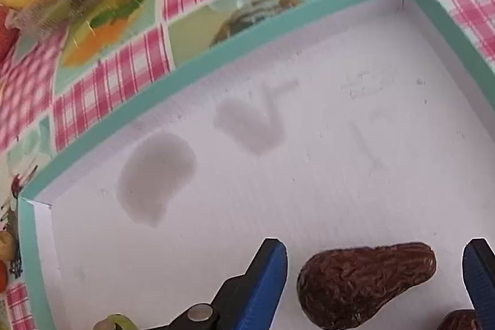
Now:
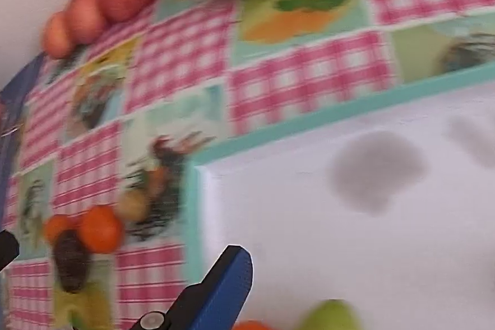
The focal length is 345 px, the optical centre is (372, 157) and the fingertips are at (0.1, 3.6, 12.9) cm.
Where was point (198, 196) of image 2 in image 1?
[33, 229]
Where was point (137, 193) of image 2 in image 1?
[4, 234]
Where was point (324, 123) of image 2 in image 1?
[106, 136]
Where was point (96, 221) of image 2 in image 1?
out of view
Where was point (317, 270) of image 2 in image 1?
[119, 287]
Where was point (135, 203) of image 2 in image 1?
[2, 243]
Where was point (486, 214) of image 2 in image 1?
[257, 208]
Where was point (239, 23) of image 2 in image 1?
[63, 50]
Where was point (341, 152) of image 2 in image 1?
[129, 163]
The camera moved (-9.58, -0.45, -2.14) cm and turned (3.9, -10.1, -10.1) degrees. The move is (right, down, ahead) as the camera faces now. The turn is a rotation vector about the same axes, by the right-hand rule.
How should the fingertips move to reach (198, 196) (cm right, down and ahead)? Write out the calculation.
Same point in image 1: (33, 229)
Lens distortion: too large to triangulate
Depth by eye ≈ 19.7 cm
Right of the camera ≈ -11.0 cm
Down from the camera ≈ 2.5 cm
Offset = (right, down, depth) − fingertips = (-11.0, 2.5, 19.7) − (0.1, 3.6, 12.9) = (-11.1, -1.1, 6.8) cm
Between the fingers? no
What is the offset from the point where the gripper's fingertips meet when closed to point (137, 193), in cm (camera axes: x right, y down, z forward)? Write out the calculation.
Same point in image 1: (4, 234)
Lens distortion: too large to triangulate
Depth by eye ≈ 21.4 cm
Right of the camera ≈ -17.7 cm
Down from the camera ≈ 2.8 cm
Offset = (right, down, depth) − fingertips = (-17.7, 2.8, 21.4) − (0.1, 3.6, 12.9) = (-17.8, -0.8, 8.5) cm
Between the fingers? no
